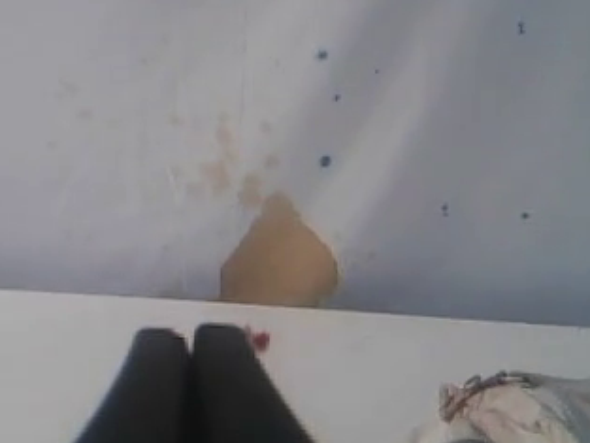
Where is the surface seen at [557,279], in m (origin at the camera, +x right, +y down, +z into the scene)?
(0.250, 0.054, 0.954)

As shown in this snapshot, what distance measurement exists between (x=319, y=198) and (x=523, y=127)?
0.195m

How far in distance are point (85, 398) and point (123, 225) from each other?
0.204 meters

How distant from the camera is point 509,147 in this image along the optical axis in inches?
34.92

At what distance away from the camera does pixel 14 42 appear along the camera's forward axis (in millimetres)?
809

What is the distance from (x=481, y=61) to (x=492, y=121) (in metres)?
0.060

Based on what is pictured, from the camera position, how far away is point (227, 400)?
0.315 ft

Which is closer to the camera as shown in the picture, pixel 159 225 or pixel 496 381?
pixel 496 381

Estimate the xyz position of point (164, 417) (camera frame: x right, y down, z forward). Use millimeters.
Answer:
(-13, 19, 92)

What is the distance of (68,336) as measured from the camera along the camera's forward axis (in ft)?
2.723

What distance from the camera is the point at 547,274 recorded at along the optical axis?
0.951 metres

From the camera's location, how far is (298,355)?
828 mm

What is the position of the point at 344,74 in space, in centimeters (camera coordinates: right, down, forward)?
(4.4, -13.3, 84.1)

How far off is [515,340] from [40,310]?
43.7 centimetres

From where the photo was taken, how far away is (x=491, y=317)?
968 millimetres

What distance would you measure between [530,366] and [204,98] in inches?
14.37

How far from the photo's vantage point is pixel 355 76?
0.842 metres

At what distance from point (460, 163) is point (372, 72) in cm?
12.5

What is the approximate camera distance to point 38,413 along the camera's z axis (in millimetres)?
722

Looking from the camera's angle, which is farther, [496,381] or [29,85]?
[29,85]
